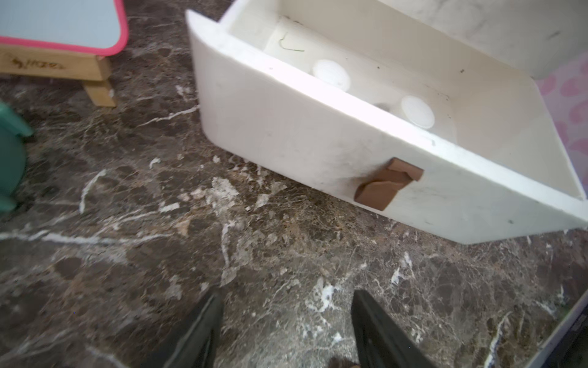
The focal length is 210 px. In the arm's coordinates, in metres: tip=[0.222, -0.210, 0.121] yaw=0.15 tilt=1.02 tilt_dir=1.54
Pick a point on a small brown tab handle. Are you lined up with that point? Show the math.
Small brown tab handle: pixel (376, 192)
Spot straight below the gripper: (255, 305)
Offset right in the picture ~ 0.056 m
Offset up in the picture ~ 0.055 m
Picture right, in the arm's axes = (cos(yaw), sin(yaw)) = (cos(0.15), sin(0.15)) = (0.989, 0.149)
Picture up, in the arm's axes = (-sin(yaw), cos(yaw)) = (-0.149, 0.989)
Move = offset right * picture right + offset up * picture up = 0.056 * (0.989, 0.149) + 0.055 * (-0.149, 0.989) = (0.047, 0.063) m
Target = tip + move = (0.222, -0.210) + (0.047, 0.063) = (0.269, -0.147) m
Distance to move = sqrt(0.047**2 + 0.063**2) = 0.079 m
Lined up (within 0.02 m)? 0.079 >= 0.02, so no
